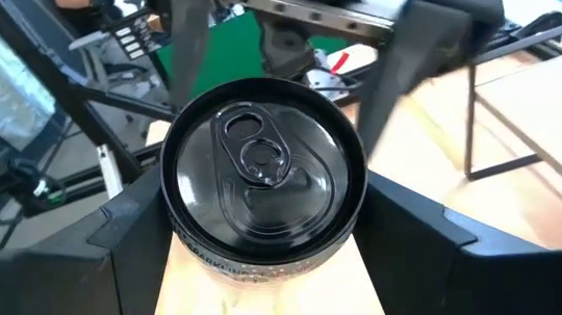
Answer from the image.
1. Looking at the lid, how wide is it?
4.2 cm
